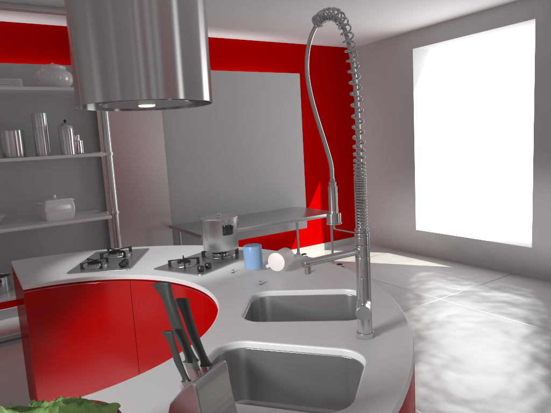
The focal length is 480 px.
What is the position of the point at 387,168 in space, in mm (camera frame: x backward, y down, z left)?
(-5990, -476, -1408)

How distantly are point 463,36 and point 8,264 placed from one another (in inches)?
190

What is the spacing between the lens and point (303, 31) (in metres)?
5.16

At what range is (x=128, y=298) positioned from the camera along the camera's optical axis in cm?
218

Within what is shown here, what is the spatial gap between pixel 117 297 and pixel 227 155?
9.92 ft

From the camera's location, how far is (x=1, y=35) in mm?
4110

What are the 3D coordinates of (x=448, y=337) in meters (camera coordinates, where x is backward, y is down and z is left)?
(-3.37, 0.93, -1.22)

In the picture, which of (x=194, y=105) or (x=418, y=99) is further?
(x=418, y=99)

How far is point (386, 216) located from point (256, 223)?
7.35 ft

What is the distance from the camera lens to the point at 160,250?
2.64 m

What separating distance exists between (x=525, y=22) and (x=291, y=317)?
4022 mm

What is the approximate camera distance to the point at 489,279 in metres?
4.63

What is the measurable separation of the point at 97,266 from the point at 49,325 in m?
0.33

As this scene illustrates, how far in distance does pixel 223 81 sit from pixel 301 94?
4.13 feet

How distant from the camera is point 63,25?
14.3 feet

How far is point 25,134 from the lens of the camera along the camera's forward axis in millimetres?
4003

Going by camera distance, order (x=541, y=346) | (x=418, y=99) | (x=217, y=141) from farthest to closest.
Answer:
(x=418, y=99) > (x=217, y=141) > (x=541, y=346)

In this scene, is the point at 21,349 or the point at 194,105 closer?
the point at 194,105

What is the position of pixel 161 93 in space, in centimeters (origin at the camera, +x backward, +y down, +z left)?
(-205, -49, 49)

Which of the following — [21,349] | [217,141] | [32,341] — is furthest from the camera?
[217,141]

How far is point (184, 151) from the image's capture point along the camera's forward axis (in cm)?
479

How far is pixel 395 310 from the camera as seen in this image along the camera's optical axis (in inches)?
60.6

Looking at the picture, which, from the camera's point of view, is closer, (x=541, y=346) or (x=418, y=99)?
(x=541, y=346)
